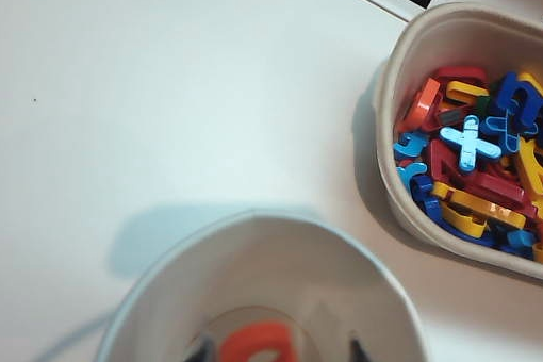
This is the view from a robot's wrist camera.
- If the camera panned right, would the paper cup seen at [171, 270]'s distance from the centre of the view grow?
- Yes.
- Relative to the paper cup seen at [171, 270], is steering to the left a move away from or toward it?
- Toward.
